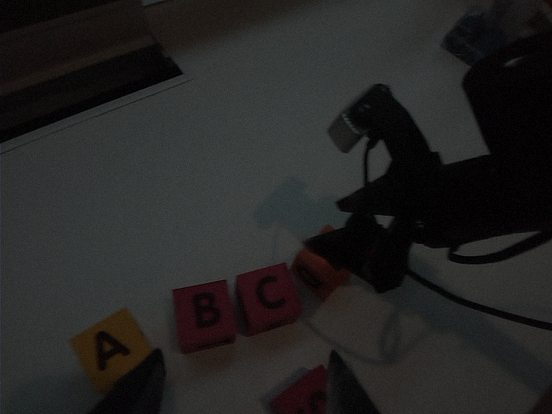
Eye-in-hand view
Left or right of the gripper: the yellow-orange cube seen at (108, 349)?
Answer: Left
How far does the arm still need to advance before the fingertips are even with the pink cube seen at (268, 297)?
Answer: Approx. 0.213m
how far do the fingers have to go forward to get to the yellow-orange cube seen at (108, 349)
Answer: Approx. 0.162m
